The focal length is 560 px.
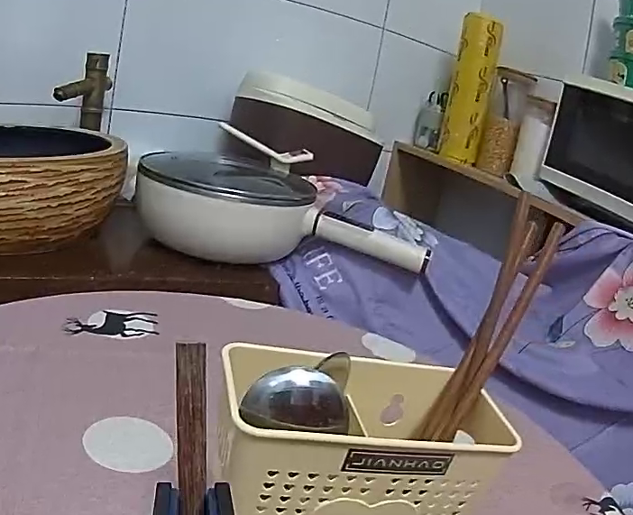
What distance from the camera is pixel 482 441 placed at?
271 mm

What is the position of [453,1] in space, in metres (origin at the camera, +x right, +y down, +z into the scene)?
(0.385, -0.674, 1.325)

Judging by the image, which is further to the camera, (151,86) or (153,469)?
(151,86)

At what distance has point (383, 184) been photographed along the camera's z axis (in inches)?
55.94

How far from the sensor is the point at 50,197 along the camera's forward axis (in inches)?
25.78

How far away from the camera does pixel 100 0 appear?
3.130ft

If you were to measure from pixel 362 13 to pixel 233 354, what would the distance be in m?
1.161

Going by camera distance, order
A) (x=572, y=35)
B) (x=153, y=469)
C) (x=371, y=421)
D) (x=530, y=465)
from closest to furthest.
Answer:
(x=371, y=421), (x=153, y=469), (x=530, y=465), (x=572, y=35)

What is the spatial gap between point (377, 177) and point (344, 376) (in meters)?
1.167

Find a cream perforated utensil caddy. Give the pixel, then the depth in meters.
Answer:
(371, 488), 0.229 meters

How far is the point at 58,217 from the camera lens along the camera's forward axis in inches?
26.86

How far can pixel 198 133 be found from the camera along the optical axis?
1.153m

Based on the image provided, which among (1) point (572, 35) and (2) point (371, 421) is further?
(1) point (572, 35)

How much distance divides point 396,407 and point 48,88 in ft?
3.174

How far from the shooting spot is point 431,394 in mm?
302

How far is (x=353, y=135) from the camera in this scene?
41.29 inches

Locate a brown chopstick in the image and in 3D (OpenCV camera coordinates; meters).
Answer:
(189,424), at (-0.026, 0.035, 0.109)

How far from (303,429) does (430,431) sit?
10.3 cm

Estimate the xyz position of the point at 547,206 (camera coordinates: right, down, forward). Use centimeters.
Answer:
(44.3, -10.9, 99.4)
